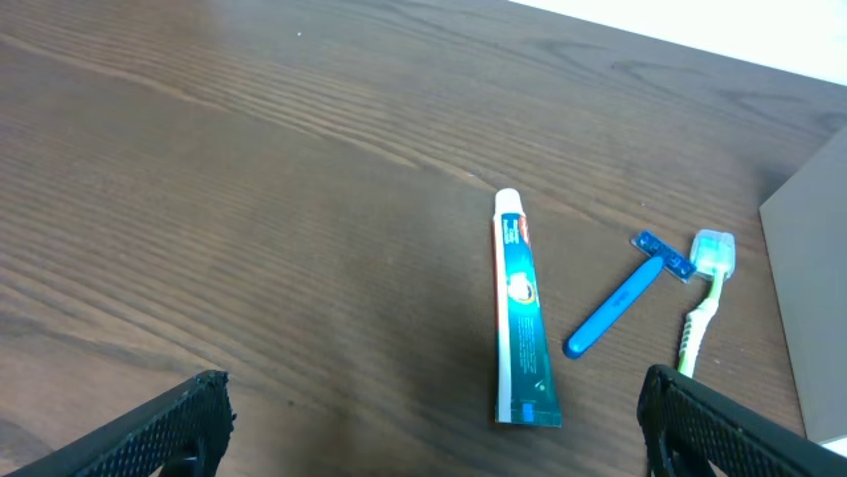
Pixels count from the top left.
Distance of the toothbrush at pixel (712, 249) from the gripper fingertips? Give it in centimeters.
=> 26.6 cm
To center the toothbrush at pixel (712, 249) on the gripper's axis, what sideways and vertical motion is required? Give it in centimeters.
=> Right by 18.9 cm, down by 5.7 cm
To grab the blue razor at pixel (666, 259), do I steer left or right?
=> Right
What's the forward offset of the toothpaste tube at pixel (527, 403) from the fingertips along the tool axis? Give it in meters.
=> 0.082 m
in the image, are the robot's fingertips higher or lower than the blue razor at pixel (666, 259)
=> Lower
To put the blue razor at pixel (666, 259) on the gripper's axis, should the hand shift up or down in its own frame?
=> Down
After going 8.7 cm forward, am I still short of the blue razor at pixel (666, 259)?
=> Yes
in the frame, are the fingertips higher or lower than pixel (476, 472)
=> Higher
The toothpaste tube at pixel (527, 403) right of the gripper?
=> Yes
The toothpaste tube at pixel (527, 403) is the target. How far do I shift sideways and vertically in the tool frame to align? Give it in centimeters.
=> Right by 5.0 cm, down by 9.1 cm
